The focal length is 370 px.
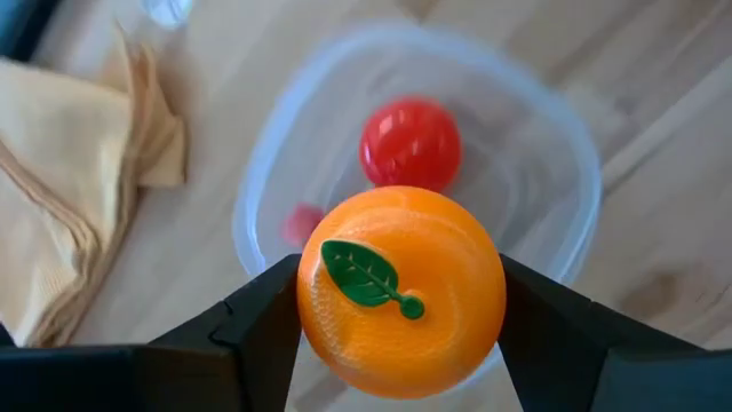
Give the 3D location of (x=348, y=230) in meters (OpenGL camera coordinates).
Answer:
(-0.005, -0.005, -0.081)

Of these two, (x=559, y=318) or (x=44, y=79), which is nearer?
(x=559, y=318)

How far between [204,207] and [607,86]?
0.279m

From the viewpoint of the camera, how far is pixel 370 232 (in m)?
0.079

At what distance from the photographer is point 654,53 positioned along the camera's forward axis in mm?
190

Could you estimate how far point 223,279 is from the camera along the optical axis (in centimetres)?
28.5

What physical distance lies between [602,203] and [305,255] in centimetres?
18.1

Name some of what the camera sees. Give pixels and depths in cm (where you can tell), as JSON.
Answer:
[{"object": "clear tupperware", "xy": [573, 172]}, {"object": "green leaf", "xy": [361, 274], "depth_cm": 7.7}]

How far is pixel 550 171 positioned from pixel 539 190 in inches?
0.48

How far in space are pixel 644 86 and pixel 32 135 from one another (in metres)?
0.455

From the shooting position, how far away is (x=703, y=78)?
184 millimetres

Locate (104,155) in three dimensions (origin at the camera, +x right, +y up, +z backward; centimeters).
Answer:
(-21.4, 4.4, -29.7)

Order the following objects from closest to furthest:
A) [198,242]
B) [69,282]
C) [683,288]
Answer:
1. [683,288]
2. [198,242]
3. [69,282]

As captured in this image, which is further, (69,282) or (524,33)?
(69,282)

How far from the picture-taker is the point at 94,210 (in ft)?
1.013

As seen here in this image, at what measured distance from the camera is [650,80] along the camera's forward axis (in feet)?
0.628

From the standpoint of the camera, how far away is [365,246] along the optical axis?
7.7 centimetres

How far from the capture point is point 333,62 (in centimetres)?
24.5
